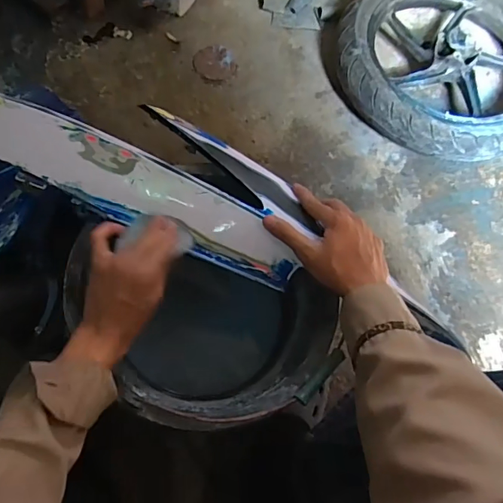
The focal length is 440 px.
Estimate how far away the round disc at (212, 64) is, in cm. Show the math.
Opposite edges: (192, 64), (237, 65)
Actual size ~ 10.0 cm
Apparent size = sqrt((237 - 192)**2 + (65 - 64)**2) = 45 px
Distance = focal length * actual size / apparent size = 440 * 10.0 / 45 = 97.8 cm
